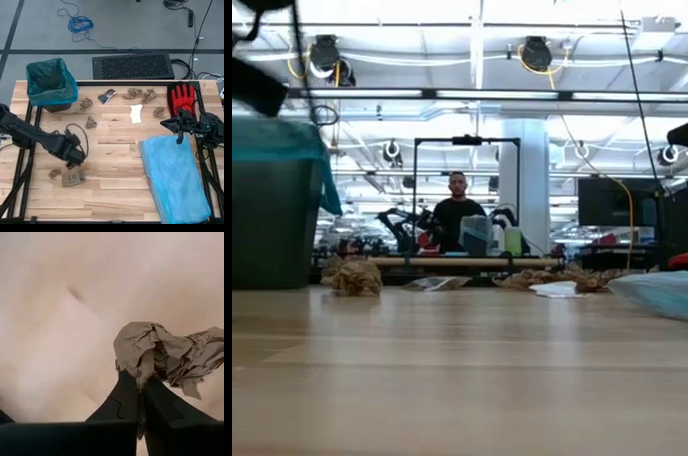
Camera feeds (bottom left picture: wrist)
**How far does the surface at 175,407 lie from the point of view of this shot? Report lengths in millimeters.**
64 mm

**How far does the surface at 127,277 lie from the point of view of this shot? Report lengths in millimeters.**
170 mm

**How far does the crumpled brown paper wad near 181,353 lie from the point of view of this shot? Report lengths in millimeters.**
101 mm

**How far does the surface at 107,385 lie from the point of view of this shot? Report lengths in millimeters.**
199 mm

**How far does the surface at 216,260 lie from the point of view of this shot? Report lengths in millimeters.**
148 mm

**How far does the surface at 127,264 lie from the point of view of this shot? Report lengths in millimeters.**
167 mm

